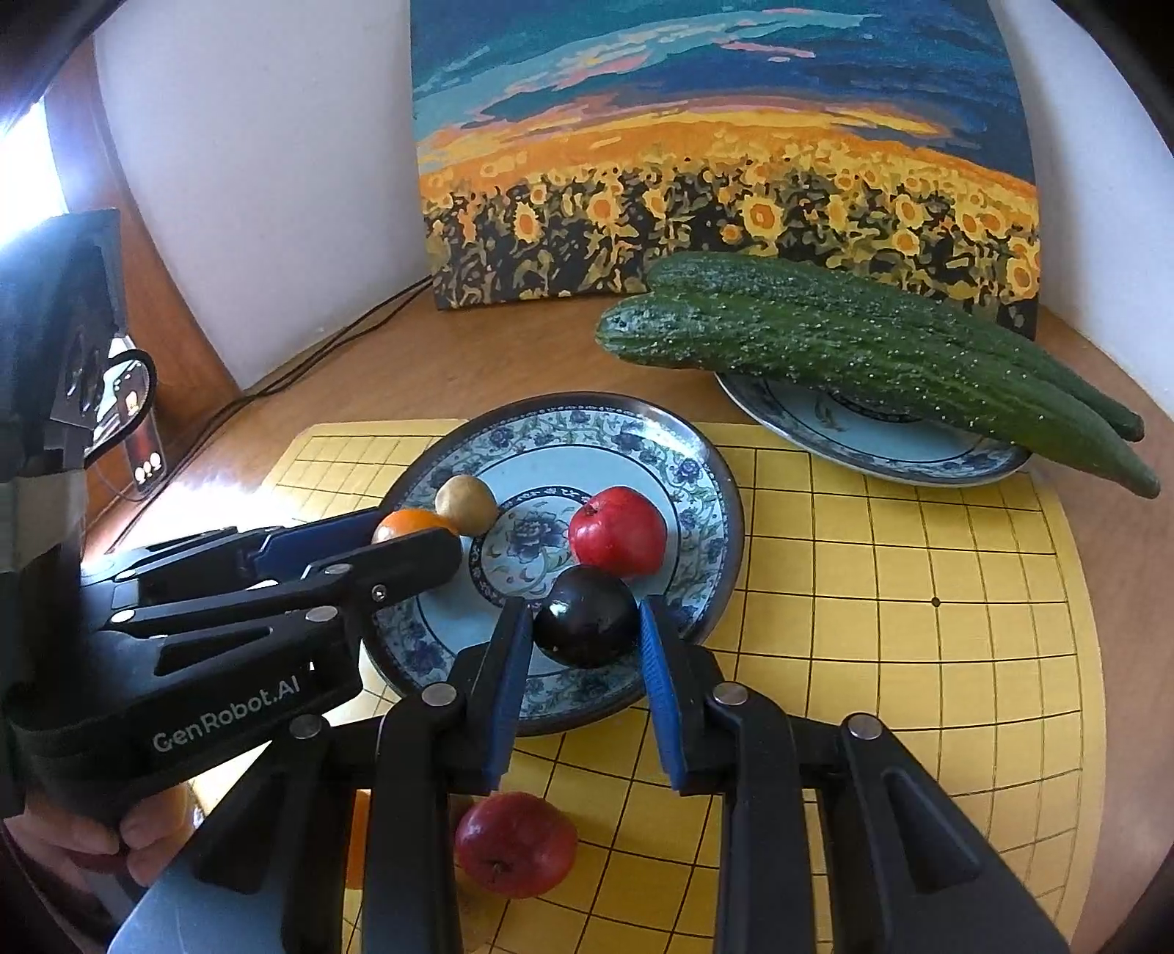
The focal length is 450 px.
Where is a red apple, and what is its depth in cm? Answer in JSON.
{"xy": [617, 531], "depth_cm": 13.1}
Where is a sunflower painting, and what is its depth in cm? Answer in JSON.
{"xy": [588, 140], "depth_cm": 24.7}
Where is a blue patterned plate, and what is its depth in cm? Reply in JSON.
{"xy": [548, 452], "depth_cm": 19.8}
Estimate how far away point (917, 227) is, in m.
0.194
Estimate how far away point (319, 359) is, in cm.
38.8
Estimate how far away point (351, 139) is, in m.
0.301
